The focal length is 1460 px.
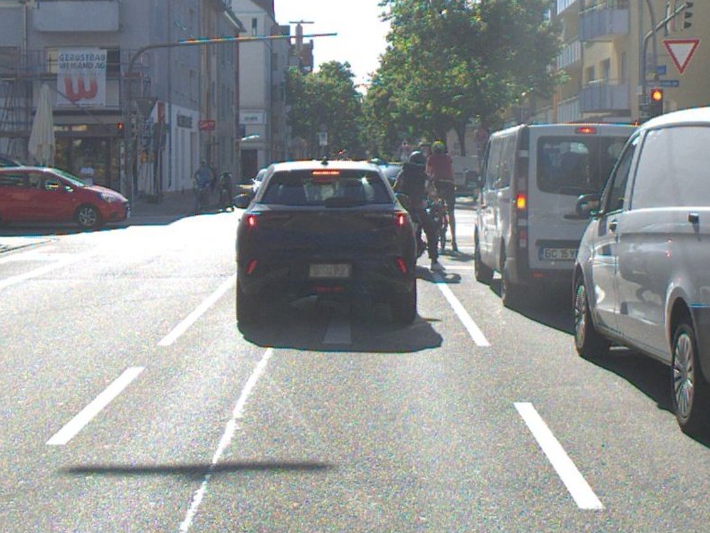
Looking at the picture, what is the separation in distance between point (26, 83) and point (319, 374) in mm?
47497

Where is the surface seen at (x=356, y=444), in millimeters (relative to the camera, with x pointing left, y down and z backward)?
(-8, 924, -8037)

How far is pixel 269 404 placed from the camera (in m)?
9.41

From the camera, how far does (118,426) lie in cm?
855

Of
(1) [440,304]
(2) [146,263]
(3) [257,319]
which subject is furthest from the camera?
(2) [146,263]

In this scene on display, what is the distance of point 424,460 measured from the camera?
7.71 m

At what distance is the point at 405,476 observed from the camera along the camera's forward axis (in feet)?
24.4

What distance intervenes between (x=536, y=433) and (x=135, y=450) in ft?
7.44

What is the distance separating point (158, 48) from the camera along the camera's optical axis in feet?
190

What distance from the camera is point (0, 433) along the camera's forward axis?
28.2 feet

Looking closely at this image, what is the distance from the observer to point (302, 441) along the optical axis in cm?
818

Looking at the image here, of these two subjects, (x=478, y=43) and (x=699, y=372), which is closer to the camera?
(x=699, y=372)

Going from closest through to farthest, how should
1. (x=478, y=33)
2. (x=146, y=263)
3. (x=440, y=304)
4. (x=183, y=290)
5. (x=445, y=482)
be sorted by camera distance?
(x=445, y=482) → (x=440, y=304) → (x=183, y=290) → (x=146, y=263) → (x=478, y=33)

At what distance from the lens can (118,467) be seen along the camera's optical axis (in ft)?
24.6

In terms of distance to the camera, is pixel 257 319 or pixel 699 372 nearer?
pixel 699 372

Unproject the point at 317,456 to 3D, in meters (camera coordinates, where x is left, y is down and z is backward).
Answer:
(0.19, 0.94, -7.72)

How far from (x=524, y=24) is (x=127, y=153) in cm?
1899

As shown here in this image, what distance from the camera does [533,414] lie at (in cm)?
907

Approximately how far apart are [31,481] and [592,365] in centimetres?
546

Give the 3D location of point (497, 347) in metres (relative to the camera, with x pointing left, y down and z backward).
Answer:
(-1.19, 0.65, -12.34)

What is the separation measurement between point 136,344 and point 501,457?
538 cm

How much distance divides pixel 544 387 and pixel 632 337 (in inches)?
35.4

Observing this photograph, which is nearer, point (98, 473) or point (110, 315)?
point (98, 473)
